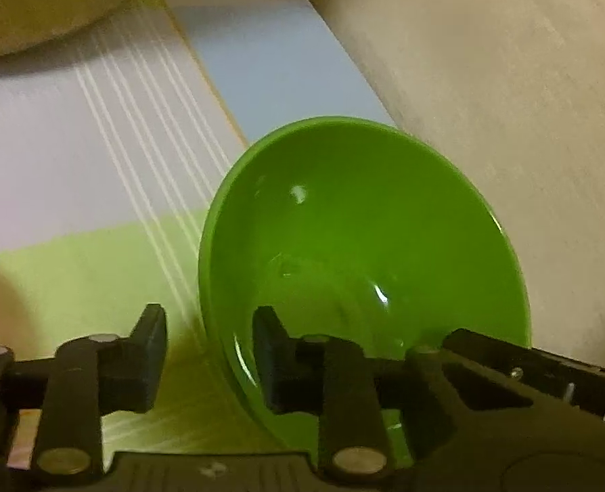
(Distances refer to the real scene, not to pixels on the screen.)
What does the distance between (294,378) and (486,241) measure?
153 millimetres

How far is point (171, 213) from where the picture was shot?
245 mm

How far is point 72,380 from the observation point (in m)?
0.081

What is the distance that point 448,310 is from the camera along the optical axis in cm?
23.7

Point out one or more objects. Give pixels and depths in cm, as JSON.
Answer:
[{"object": "striped cloth", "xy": [62, 145], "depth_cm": 23.2}, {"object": "green bowl", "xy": [361, 253], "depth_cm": 24.8}, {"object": "wall", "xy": [564, 36], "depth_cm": 23.8}]

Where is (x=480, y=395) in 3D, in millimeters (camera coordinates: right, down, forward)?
(35, 29, 91)

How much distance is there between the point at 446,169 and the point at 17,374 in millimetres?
194

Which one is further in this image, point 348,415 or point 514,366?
point 514,366

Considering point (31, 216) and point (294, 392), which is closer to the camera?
point (294, 392)

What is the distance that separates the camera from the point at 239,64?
0.306m

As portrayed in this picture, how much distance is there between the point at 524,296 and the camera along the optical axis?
214 millimetres

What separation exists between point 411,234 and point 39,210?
178 millimetres

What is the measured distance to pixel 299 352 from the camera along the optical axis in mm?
112

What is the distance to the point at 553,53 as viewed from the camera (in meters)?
0.248

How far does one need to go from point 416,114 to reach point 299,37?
100 millimetres

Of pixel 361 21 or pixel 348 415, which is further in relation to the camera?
pixel 361 21

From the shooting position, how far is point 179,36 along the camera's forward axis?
0.295 m

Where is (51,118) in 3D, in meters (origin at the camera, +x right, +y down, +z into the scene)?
(-0.131, -0.066, 0.234)
